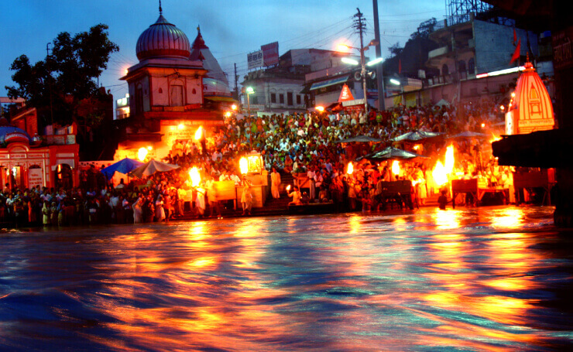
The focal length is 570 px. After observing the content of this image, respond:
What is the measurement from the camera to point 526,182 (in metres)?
19.6

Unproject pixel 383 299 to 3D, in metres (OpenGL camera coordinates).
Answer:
(1.07, -1.37, -6.30)

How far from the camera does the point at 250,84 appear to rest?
2584 inches

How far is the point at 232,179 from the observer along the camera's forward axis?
26344 mm

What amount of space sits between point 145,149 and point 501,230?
90.5 feet

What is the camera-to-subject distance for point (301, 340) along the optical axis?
4.90 metres

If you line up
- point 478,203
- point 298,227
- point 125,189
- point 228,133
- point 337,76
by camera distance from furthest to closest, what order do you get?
1. point 337,76
2. point 228,133
3. point 125,189
4. point 478,203
5. point 298,227

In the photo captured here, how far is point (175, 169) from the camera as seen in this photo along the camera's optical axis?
27.8 metres

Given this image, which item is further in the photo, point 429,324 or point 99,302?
point 99,302

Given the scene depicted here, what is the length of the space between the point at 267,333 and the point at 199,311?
4.32ft

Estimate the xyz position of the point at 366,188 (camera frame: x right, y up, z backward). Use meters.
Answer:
(3.29, -0.51, -23.39)

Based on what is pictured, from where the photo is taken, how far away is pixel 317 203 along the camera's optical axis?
78.9 feet

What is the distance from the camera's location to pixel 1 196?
27.7 m

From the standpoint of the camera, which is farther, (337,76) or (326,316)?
(337,76)

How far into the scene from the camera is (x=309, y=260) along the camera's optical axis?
31.6ft

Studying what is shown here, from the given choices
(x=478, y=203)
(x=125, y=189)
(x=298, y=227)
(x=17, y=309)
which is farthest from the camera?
(x=125, y=189)

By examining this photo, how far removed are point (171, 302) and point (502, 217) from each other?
38.8 ft

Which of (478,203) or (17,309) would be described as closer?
(17,309)

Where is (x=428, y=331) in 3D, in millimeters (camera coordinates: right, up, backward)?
(1243, -1362, -4992)

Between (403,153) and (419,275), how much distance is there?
15643 millimetres

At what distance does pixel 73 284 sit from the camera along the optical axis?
7949 millimetres

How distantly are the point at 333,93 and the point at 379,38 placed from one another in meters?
18.7

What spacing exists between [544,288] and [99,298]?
17.2ft
